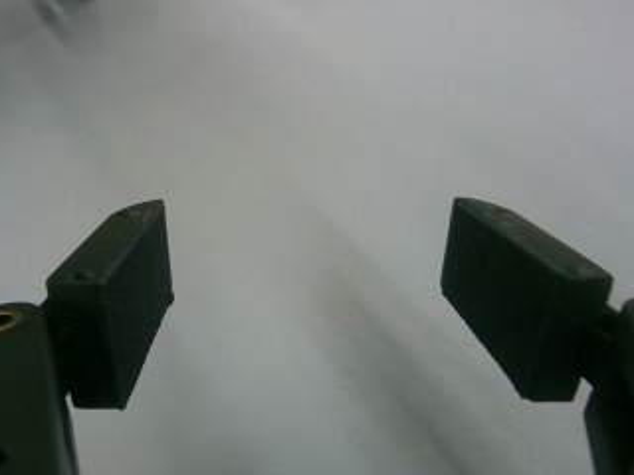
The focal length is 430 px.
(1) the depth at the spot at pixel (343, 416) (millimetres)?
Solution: The camera sees the spot at pixel (343, 416) at a depth of 138 millimetres.
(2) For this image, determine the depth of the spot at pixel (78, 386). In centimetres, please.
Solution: Looking through the camera, the spot at pixel (78, 386) is about 7.1 centimetres away.
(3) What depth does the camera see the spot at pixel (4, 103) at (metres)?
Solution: The estimated depth of the spot at pixel (4, 103) from the camera is 0.262 metres.
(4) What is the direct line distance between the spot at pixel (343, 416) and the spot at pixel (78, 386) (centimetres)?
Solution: Taking depth into account, the spot at pixel (343, 416) and the spot at pixel (78, 386) are 8.9 centimetres apart.
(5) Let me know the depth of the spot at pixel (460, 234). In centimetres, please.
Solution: From the viewpoint of this photo, the spot at pixel (460, 234) is 10.3 centimetres away.
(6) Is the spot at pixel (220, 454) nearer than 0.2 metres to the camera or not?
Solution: yes
